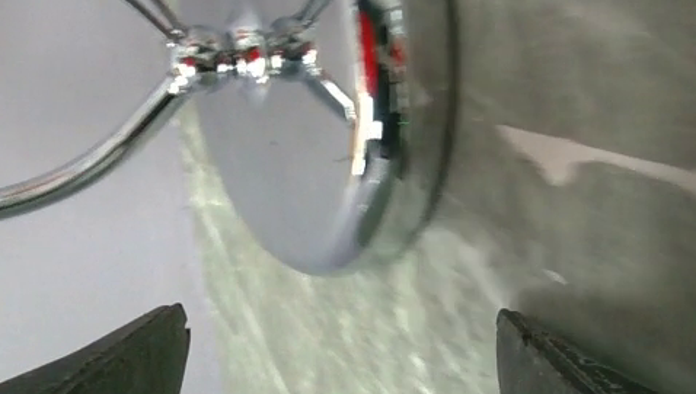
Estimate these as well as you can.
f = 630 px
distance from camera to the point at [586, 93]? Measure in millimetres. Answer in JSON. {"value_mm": 117}
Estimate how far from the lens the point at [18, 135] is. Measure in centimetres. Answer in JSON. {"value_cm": 34.5}
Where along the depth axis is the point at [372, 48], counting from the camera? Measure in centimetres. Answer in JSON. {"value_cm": 14.9}
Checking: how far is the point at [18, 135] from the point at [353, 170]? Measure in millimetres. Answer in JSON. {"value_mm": 256}
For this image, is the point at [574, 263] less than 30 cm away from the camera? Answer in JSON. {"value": true}
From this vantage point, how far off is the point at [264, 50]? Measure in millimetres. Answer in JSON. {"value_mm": 183}
